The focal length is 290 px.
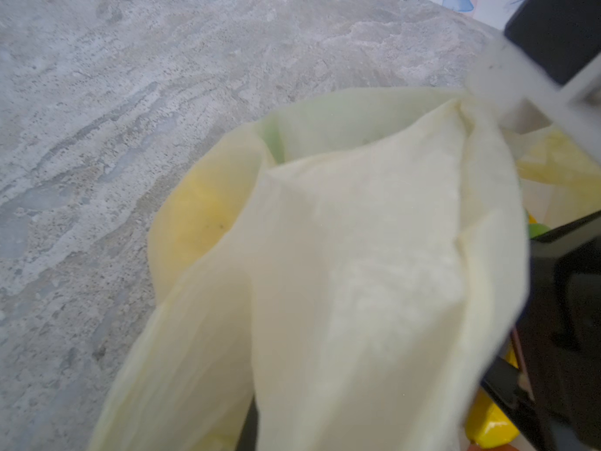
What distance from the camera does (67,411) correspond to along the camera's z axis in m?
0.117

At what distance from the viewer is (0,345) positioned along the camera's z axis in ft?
0.381

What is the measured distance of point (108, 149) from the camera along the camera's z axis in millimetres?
165

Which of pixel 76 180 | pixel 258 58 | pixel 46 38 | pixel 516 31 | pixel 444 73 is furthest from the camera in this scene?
pixel 444 73

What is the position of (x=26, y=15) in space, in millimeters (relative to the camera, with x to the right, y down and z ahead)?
(-184, -132, 179)

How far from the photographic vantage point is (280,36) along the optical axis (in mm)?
267

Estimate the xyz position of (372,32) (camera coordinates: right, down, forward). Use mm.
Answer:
(80, -204, 330)

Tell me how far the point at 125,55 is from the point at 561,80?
0.237m

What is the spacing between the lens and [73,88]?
172 millimetres

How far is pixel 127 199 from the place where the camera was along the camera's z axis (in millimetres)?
159

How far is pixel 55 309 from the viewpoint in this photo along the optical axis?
128 mm

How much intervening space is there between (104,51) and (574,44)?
0.245 meters

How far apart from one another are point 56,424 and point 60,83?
17.5 centimetres

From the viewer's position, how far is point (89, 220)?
14.7cm

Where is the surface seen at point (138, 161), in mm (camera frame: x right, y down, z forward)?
(-98, -36, 169)

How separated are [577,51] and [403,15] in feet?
1.200

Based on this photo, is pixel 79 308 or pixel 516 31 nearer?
pixel 516 31

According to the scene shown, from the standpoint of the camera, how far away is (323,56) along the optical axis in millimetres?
278

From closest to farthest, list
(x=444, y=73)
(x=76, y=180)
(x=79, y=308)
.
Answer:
(x=79, y=308) → (x=76, y=180) → (x=444, y=73)

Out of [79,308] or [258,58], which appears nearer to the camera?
[79,308]

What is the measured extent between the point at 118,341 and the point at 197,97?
0.155m

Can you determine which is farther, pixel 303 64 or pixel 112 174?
pixel 303 64

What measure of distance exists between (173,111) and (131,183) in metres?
0.059
